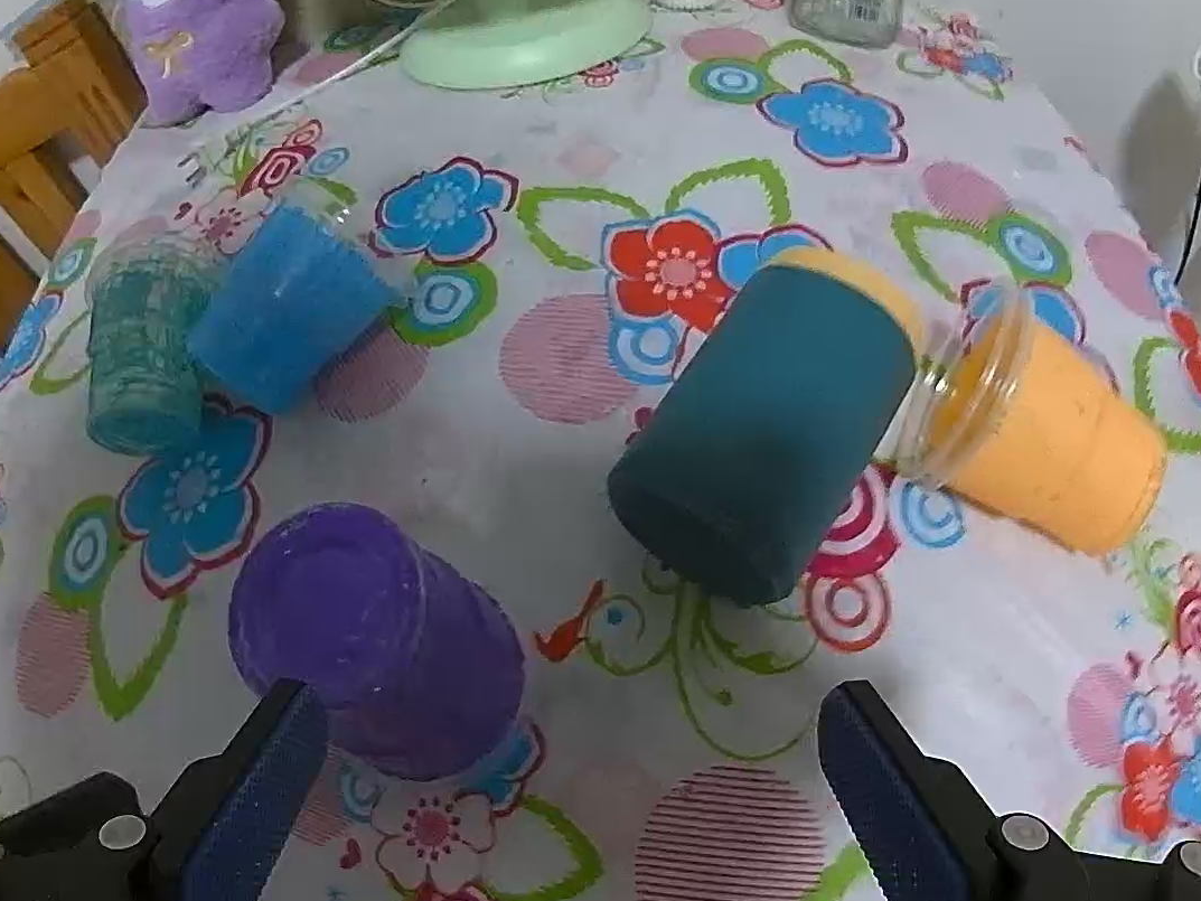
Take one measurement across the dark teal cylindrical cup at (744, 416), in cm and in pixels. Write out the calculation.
Physical size ≈ 6.1 cm
Edge pixels: (679, 377), (854, 483)
Size in the image = sqrt((854 - 679)^2 + (483 - 377)^2) = 205 px
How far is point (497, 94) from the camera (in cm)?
36.8
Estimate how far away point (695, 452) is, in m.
0.185
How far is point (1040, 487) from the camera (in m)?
0.177
